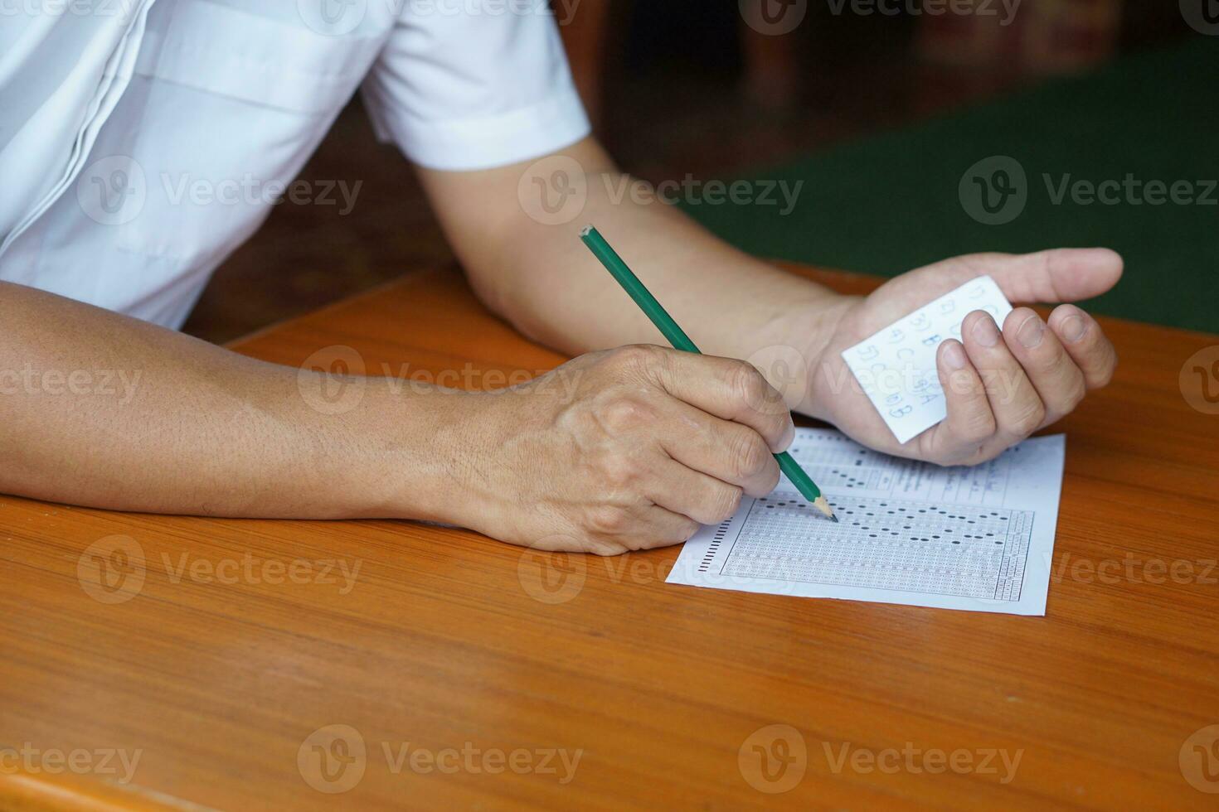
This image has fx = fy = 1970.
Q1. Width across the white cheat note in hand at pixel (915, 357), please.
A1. Roughly 45 millimetres.

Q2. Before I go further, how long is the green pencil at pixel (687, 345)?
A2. Roughly 157 millimetres.

